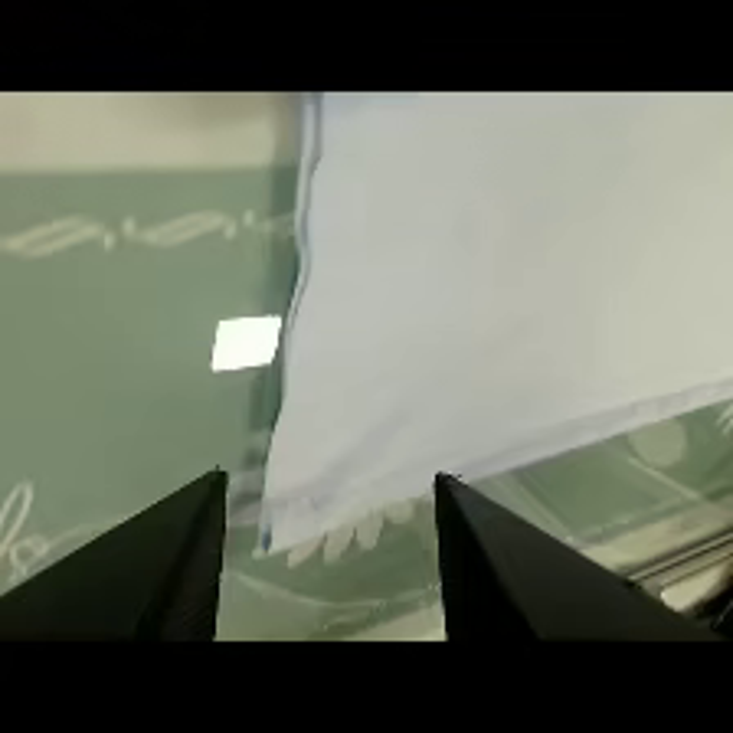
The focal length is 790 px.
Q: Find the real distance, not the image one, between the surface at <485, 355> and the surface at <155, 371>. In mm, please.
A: 141 millimeters.
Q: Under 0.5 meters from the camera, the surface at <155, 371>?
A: Yes.
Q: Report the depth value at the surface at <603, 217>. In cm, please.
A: 31.5 centimeters.
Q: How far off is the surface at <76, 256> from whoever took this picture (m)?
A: 0.210 meters.
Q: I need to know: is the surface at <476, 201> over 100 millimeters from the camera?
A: Yes.
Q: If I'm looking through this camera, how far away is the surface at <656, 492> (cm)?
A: 49.1 centimeters.
